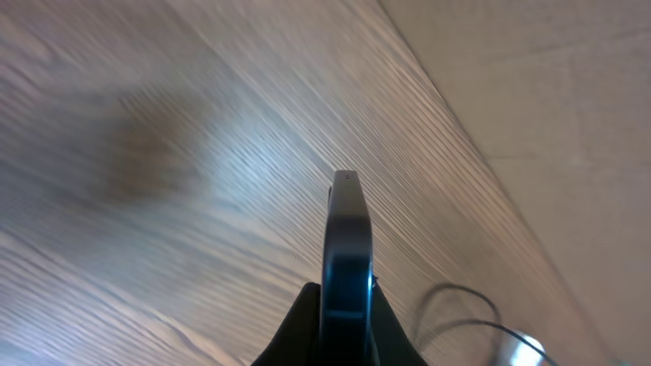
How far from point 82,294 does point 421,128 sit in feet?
1.24

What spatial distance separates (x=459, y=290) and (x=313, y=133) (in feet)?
1.04

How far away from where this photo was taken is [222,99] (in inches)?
11.78

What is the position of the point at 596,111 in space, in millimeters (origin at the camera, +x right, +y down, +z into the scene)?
(237, -63, 287)

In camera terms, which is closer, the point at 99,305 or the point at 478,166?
the point at 99,305

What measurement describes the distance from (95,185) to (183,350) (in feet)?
0.57

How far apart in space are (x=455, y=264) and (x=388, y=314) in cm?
43.3

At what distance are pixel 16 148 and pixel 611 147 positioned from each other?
0.50 metres

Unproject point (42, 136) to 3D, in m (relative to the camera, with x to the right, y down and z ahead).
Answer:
(-0.215, -0.035, 0.247)

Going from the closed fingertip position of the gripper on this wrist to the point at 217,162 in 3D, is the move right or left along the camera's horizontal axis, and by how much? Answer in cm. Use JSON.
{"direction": "left", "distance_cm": 10.0}

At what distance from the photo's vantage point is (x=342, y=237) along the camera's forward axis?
67 millimetres

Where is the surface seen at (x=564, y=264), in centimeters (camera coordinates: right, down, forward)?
(39.6, 13.5, 54.5)

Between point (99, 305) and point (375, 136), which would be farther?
point (375, 136)

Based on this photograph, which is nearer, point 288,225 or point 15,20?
point 15,20

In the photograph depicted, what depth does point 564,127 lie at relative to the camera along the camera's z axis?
0.32 meters

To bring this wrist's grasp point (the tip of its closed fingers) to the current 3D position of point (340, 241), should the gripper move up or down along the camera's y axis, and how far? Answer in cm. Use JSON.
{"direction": "up", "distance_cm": 2.2}

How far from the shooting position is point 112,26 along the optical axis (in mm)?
256

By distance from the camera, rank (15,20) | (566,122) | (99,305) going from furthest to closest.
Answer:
(566,122), (99,305), (15,20)

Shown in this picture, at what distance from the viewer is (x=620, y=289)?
49.4cm

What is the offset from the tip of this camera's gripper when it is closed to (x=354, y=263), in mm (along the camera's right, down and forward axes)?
(6, -18, -31)

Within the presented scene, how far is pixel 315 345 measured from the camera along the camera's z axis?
0.07 meters

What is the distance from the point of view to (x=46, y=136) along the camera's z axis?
24.8cm

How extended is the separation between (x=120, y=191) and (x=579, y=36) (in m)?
0.38

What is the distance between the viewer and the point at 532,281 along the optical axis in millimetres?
551

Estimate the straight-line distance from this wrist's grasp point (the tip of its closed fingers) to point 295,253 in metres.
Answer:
0.26

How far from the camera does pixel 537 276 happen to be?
0.56 meters

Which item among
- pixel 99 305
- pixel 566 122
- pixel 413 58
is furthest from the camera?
pixel 413 58
